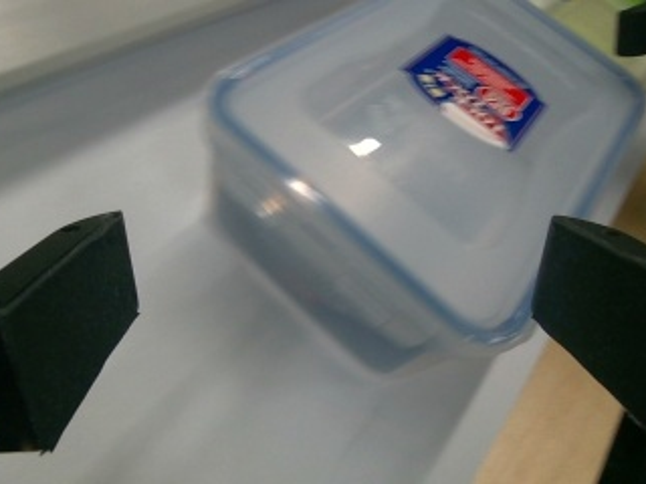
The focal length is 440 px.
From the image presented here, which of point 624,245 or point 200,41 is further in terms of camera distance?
point 200,41

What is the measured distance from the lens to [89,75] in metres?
0.21

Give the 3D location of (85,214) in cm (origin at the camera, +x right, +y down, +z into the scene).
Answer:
(-9.7, -1.1, 17.4)

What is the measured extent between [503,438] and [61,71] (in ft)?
0.86

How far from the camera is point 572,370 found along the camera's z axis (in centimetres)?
22.8

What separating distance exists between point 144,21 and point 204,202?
10.5cm

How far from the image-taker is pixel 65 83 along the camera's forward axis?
20.1 centimetres

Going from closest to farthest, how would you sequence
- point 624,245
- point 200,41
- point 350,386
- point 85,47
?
1. point 624,245
2. point 350,386
3. point 85,47
4. point 200,41

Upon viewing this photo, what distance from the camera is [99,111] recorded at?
7.84 inches

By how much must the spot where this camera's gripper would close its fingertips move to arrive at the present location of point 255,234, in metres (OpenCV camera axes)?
(-0.035, -0.005, 0.081)

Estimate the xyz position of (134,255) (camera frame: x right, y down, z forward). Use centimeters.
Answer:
(-7.6, 0.5, 17.2)

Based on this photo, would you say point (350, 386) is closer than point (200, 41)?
Yes

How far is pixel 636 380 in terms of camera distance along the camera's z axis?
0.07m

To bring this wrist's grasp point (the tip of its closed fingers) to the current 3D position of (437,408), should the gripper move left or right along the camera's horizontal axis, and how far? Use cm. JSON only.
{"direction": "right", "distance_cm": 4.1}

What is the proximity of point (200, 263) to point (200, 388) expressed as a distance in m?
0.05

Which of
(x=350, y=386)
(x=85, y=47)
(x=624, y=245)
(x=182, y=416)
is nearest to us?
(x=624, y=245)

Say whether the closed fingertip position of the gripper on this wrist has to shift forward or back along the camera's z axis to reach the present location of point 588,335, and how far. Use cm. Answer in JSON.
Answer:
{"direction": "back", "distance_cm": 2.9}

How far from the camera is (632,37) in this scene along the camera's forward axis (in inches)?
8.60

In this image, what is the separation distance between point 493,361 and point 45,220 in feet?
0.65

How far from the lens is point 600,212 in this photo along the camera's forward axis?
0.28 metres

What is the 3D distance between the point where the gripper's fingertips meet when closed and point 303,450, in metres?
0.09

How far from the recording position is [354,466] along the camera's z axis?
0.523 ft

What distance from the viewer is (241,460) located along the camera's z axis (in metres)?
0.15

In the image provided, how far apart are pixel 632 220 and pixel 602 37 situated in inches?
7.89

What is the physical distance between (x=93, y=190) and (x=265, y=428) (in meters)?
0.12

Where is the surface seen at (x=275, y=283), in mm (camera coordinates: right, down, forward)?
(-20, 17, 185)

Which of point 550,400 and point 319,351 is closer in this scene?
point 319,351
